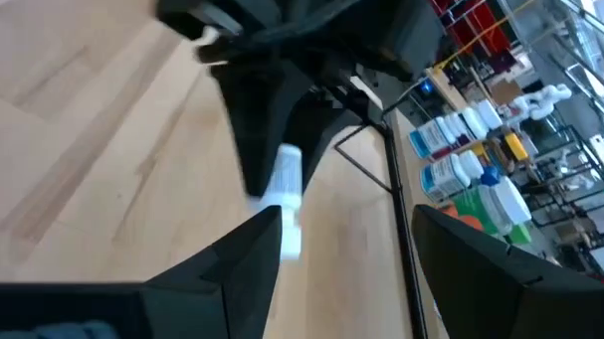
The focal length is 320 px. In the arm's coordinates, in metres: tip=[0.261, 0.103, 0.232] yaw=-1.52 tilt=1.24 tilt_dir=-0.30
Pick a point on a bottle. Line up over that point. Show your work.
Bottle: at (285, 196)
Where the gripper would land: below the picture
Error right in the picture ≈ 0.021 m
Error up in the picture ≈ 0.051 m
Picture right, in the arm's axes = (cos(yaw), sin(yaw)) = (cos(-1.52), sin(-1.52)) = (0.051, -0.999)
Picture up, in the arm's axes = (-sin(yaw), cos(yaw)) = (0.999, 0.051)
Move = error right · picture right + error up · picture up = 0.021 · (0.051, -0.999) + 0.051 · (0.999, 0.051) = (0.052, -0.018) m
New position = tip + move = (0.261, 0.103) + (0.052, -0.018) = (0.313, 0.085) m
Distance to move = √(0.052² + (-0.018)²) = 0.055 m
Lined up already (within 0.02 m)? 0.055 ≥ 0.02, so no
